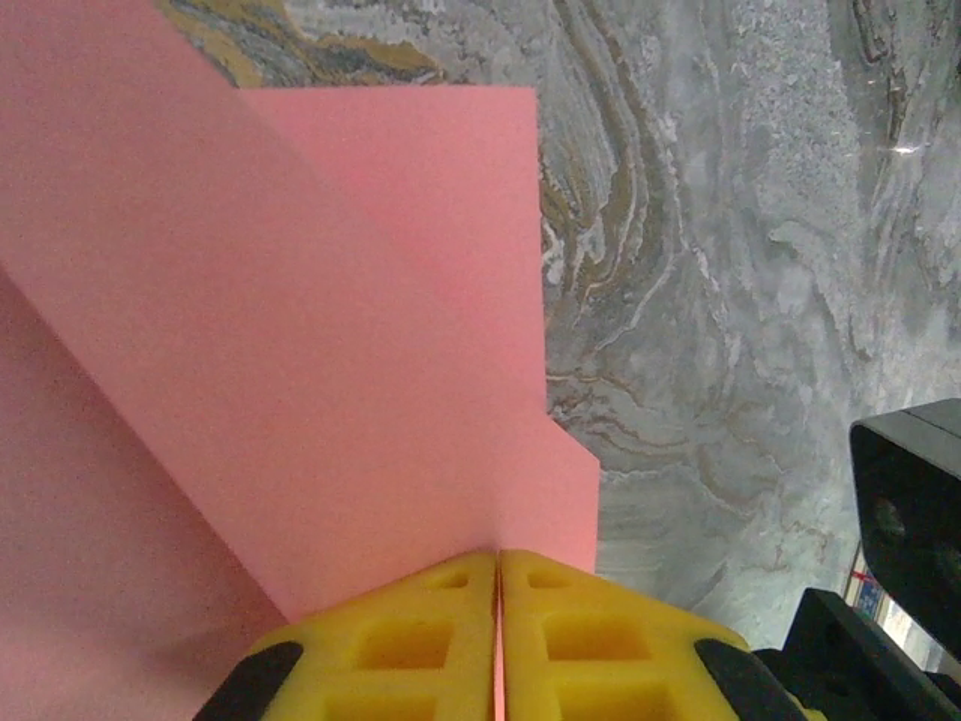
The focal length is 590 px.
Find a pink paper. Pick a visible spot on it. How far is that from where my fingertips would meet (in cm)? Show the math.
Where the fingertips would meet: at (496, 583), depth ≈ 9.3 cm
Pink paper: at (325, 409), depth ≈ 7.2 cm
Forward = object depth − fingertip depth = 7.2 − 9.3 = -2.1 cm
Right of the fingertips ≈ -2.1 cm
Down from the fingertips ≈ -2.9 cm
Straight-line distance = √(forward² + right² + down²) = √((-2.1)² + (-2.1)² + (-2.9)²) = 4.2 cm
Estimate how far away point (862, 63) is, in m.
0.179
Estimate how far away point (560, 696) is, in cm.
5.5
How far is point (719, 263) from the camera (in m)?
0.144
